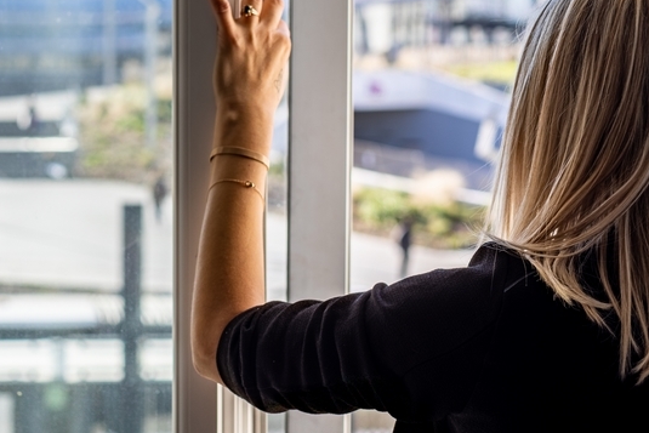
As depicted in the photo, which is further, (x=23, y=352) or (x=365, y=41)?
(x=365, y=41)

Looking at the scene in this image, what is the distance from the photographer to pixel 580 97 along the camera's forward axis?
3.24 ft

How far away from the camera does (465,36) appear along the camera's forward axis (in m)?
2.28

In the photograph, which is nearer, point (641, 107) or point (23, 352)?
point (641, 107)

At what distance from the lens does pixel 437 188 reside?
254 centimetres

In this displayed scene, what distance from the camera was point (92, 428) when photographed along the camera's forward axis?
1.24 meters

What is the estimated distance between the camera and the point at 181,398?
1179mm

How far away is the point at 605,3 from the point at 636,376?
0.33 meters

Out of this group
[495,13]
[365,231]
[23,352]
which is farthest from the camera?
[495,13]

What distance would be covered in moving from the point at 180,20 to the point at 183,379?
0.38 metres

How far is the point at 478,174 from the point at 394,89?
0.95 m

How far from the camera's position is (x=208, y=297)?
1.07 metres

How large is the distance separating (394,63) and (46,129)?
1189 millimetres

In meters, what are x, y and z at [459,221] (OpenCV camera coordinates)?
(0.33, 0.01, 2.71)

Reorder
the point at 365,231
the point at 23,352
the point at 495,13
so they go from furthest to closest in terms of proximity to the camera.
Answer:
the point at 495,13, the point at 365,231, the point at 23,352

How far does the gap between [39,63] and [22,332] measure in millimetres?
299

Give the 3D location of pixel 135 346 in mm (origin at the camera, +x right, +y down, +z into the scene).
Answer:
(-207, 141, 1222)

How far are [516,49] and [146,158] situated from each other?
0.42 meters

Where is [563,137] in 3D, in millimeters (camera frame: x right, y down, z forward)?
(215, -71, 995)

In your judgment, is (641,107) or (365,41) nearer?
(641,107)

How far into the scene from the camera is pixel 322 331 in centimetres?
95

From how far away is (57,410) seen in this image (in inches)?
49.1

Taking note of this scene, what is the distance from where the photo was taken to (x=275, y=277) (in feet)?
3.93
